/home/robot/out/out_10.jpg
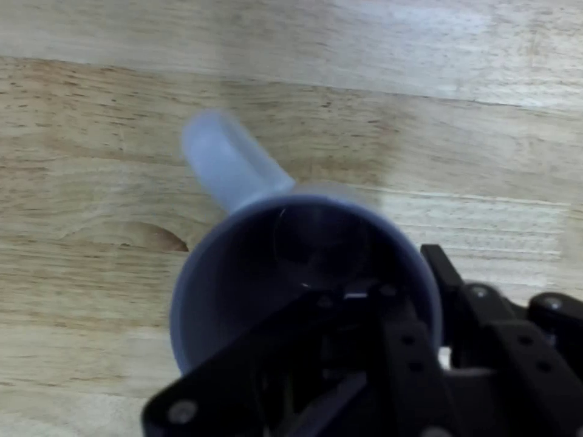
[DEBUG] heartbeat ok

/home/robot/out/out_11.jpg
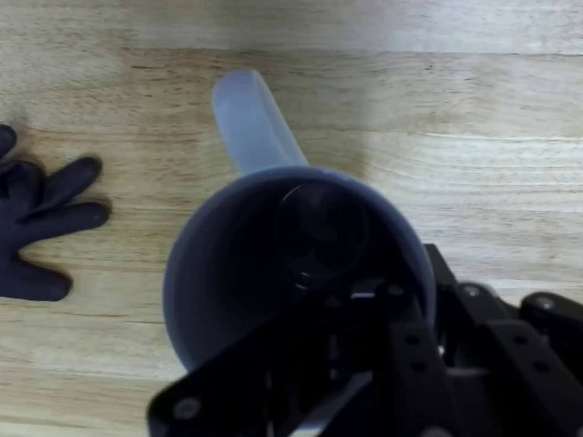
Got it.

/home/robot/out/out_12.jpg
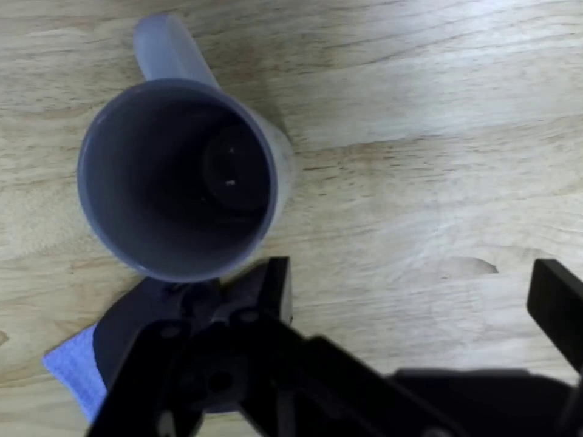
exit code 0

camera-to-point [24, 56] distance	32 centimeters.
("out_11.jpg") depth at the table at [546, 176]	29 centimeters.
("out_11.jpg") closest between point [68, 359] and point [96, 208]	Point [96, 208].
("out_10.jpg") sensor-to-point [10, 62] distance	26 centimeters.
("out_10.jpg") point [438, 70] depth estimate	24 centimeters.
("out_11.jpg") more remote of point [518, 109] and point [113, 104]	Point [113, 104].
